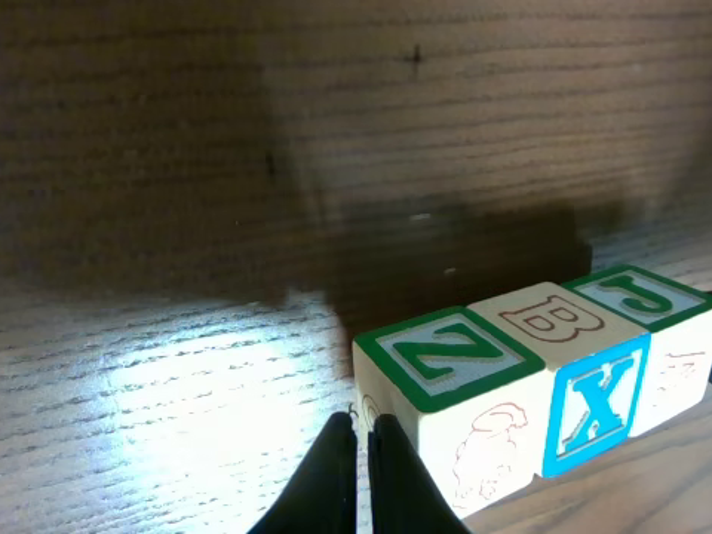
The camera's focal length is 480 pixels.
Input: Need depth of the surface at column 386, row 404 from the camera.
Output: Approximately 9.5cm.
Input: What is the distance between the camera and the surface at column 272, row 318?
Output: 11.2cm, roughly.
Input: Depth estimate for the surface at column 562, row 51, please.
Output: The camera is 11.4cm from the surface at column 562, row 51.
